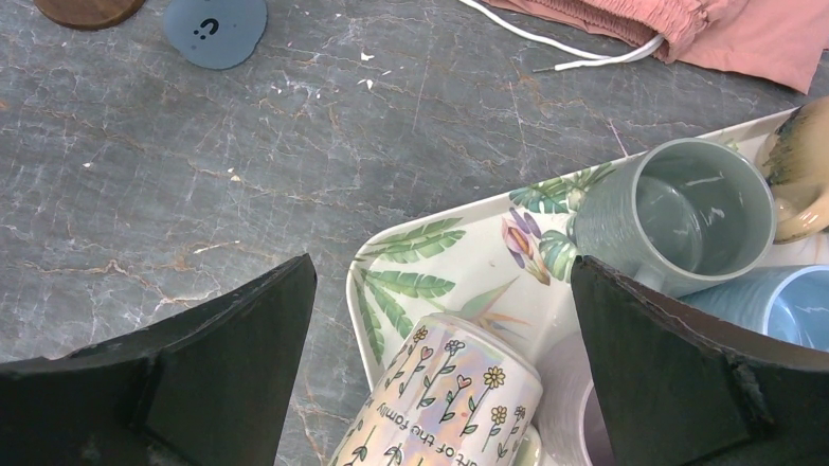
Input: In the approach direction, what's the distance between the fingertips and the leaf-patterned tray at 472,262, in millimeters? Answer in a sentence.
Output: The forward offset of the leaf-patterned tray at 472,262 from the gripper's fingertips along the gripper's axis is 106 mm.
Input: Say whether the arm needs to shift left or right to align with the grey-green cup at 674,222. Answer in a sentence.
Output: With the gripper as reference, the grey-green cup at 674,222 sits to the right.
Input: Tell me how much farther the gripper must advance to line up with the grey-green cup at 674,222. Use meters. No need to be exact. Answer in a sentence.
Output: Depth-wise, along the approach, the grey-green cup at 674,222 lies in front of the fingers by 0.13 m.
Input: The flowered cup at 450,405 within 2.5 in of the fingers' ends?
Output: No
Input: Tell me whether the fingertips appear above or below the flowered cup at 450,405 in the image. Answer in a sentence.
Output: The fingertips appear above the flowered cup at 450,405 in the image.
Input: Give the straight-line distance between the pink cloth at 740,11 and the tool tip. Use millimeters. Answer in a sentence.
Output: The pink cloth at 740,11 lies roughly 397 mm from the fingertips.
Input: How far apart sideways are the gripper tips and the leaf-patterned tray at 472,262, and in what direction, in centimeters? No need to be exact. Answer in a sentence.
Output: In the left-right direction, the leaf-patterned tray at 472,262 is displaced from the claw by 2 cm right.
